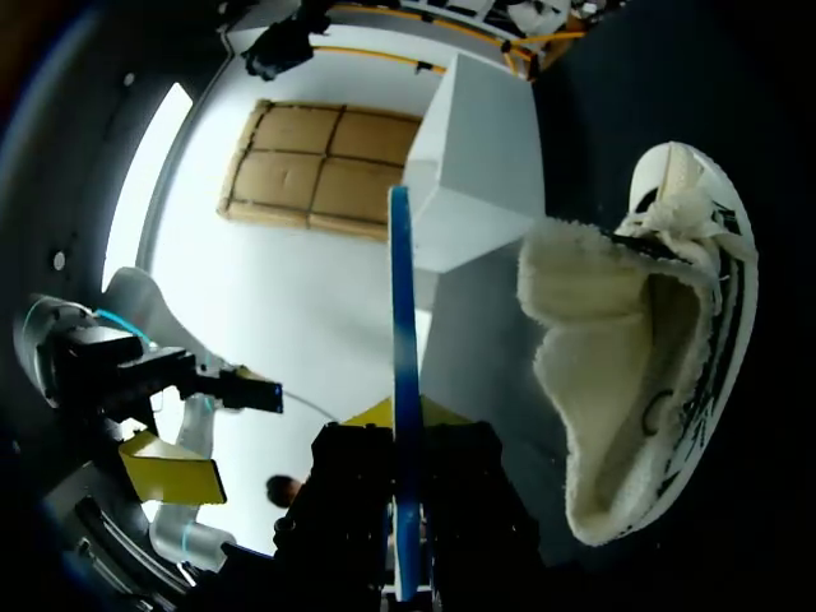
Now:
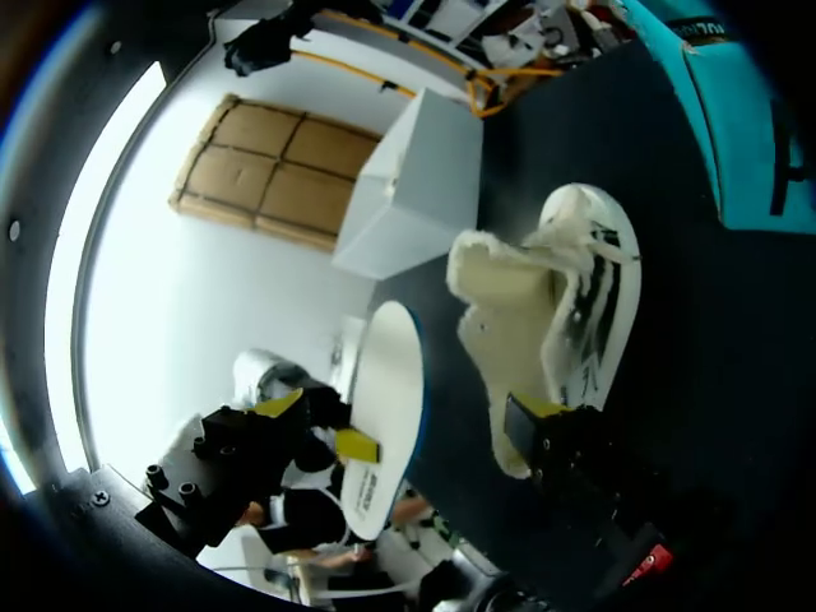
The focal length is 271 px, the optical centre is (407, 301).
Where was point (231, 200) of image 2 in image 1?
[281, 202]
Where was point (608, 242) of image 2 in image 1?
[730, 230]
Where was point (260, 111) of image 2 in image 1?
[296, 111]
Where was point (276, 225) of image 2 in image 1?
[330, 221]
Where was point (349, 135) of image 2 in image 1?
[393, 122]
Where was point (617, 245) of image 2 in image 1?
[739, 233]
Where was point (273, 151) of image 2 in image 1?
[317, 148]
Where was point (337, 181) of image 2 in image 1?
[387, 170]
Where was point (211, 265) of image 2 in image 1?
[268, 268]
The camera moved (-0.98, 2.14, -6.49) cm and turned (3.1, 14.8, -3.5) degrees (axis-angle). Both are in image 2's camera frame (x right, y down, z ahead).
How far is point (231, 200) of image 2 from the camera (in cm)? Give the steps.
Match in image 1: (281, 202)
Lens distortion: too large to triangulate
Depth by eye ≈ 115.6 cm
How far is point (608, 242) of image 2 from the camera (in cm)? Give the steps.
Match in image 1: (730, 230)
Lens distortion: too large to triangulate
Depth by eye ≈ 15.1 cm
